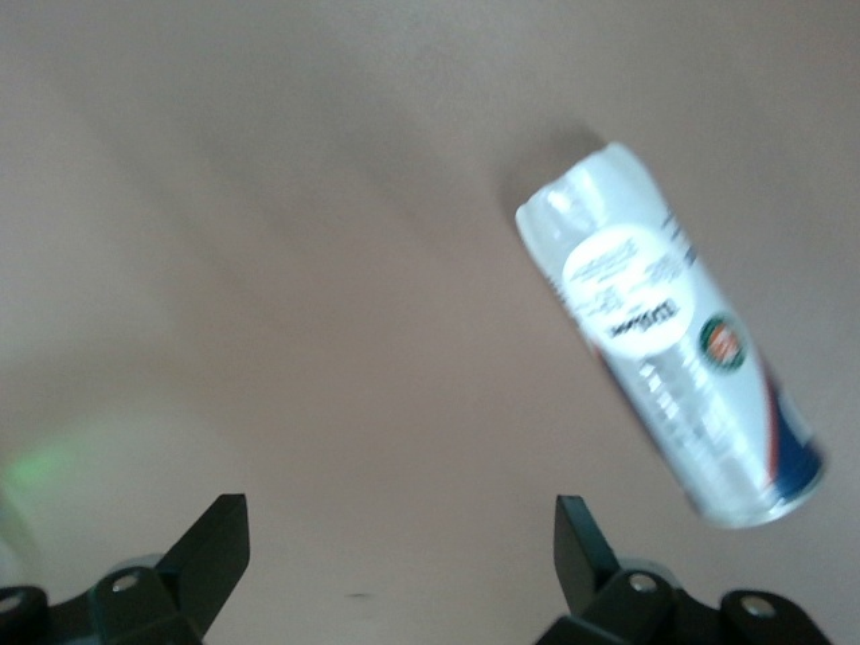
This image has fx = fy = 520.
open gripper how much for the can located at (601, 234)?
Roughly 6.8 cm
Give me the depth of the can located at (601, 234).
Roughly 26.0 cm
